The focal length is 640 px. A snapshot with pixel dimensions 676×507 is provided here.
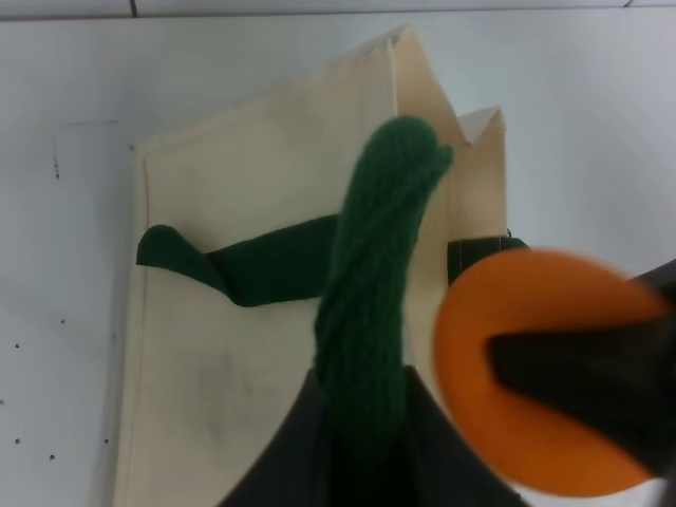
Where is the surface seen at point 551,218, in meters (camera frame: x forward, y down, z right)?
(0.512, -0.025, 0.170)

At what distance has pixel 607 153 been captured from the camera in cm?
52.9

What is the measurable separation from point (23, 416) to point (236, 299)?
0.519 ft

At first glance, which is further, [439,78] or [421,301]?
[439,78]

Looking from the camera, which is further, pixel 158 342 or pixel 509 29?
pixel 509 29

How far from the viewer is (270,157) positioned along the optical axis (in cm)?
46.4

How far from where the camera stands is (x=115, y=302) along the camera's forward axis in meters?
0.452

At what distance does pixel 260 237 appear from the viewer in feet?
1.464

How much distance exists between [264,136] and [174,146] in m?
0.066

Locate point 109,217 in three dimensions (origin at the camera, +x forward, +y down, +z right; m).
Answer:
(0.461, -0.023, -0.162)

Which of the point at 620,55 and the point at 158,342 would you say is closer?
the point at 158,342

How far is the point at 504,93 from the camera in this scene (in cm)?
52.4

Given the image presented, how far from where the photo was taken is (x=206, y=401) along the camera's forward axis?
17.56 inches

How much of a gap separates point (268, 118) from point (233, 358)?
17.5 centimetres

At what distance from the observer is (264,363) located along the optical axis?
451mm

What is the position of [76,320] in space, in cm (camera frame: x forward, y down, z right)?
(44.6, 4.9, -17.9)

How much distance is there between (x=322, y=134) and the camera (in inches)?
17.96

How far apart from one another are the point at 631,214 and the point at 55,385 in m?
0.451

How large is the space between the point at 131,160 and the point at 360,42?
0.656ft

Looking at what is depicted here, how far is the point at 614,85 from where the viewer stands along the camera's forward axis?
0.541m

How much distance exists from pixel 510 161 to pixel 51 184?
34.6 centimetres
